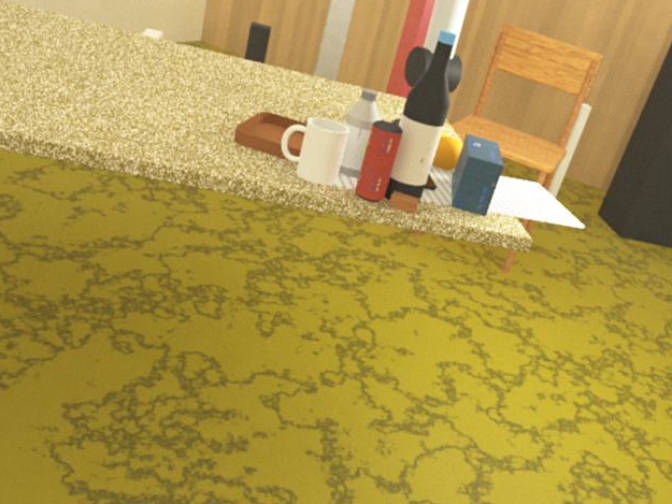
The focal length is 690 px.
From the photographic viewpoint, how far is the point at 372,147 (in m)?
1.163

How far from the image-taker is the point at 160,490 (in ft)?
4.455

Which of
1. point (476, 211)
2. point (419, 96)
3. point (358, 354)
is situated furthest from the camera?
point (358, 354)

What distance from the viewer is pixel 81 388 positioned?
1.563 metres

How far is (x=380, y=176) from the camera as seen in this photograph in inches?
46.37

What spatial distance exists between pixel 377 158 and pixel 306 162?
0.425 feet

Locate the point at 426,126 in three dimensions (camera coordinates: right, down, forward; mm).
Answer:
(154, -214, 1163)

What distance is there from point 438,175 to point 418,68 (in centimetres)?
26.6

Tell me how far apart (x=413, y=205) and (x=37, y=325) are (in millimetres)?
1043

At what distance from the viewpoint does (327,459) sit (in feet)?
5.027

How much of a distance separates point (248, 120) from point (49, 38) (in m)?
0.610

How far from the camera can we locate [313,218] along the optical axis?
2695 millimetres

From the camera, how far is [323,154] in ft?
3.914

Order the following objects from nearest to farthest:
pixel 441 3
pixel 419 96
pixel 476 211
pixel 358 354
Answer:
1. pixel 419 96
2. pixel 476 211
3. pixel 441 3
4. pixel 358 354

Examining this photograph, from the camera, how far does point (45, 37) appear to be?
1.644m

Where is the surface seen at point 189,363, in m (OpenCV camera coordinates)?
(-0.358, 0.275, 1.725)

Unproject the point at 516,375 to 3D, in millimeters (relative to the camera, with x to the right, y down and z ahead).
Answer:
(538, 368, 2019)

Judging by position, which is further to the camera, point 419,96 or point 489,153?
point 489,153

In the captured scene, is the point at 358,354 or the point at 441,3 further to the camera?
the point at 358,354

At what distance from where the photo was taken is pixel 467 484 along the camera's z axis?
155.9cm

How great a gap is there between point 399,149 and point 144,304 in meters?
1.002

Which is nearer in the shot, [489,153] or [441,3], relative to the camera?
[489,153]

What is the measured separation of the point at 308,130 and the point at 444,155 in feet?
1.201
